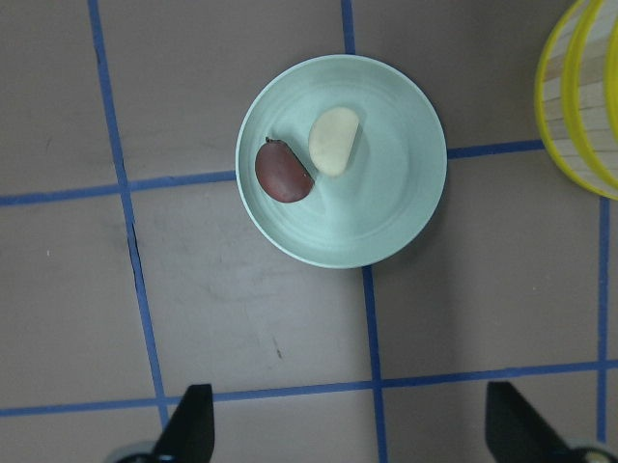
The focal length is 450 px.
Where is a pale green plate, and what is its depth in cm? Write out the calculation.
Location: (359, 216)
Edges: (340, 55), (340, 267)
Span in pixels = 267 − 55 = 212 px
Actual span ≈ 19.8 cm
Depth = focal length × actual span ÷ span in pixels = 450 × 19.8 ÷ 212 = 42.0 cm
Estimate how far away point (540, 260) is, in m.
0.456
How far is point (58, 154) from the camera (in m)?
0.452
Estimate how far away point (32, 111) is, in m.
0.445
